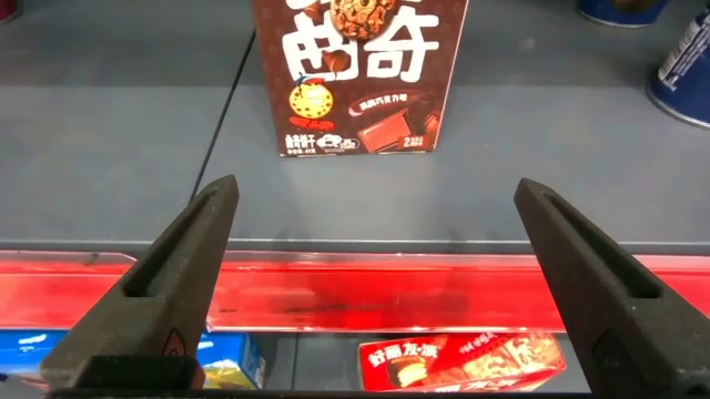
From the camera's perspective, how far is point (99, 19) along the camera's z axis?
31.5 cm

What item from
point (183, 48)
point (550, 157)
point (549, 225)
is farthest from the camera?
point (183, 48)

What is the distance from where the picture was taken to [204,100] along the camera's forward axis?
24.5 centimetres

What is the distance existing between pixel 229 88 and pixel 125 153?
0.08 metres

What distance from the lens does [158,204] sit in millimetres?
192

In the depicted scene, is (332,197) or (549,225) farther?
(332,197)

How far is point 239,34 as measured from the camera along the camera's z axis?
0.972 feet

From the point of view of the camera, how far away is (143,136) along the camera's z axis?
22.4 centimetres

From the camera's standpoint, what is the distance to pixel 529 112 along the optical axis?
234mm

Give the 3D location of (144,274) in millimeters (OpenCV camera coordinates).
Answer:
(-47, 17, 81)

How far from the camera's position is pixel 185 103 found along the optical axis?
0.24 meters

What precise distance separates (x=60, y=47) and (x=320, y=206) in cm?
27.0

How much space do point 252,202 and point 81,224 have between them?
0.09 metres

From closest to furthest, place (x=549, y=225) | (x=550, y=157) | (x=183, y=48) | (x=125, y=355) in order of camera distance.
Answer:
(x=125, y=355) → (x=549, y=225) → (x=550, y=157) → (x=183, y=48)

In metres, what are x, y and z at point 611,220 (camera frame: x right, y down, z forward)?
(0.131, 0.011, 0.183)

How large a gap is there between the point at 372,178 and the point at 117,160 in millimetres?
151

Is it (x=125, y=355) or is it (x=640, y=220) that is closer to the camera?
(x=125, y=355)

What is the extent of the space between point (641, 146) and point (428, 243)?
0.15 meters

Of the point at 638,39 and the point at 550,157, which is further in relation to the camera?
the point at 638,39

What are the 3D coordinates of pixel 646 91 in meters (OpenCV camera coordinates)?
(0.199, -0.073, 0.245)

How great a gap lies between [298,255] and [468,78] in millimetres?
178

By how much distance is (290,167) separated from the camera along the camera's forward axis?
207mm

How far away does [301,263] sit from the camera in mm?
166
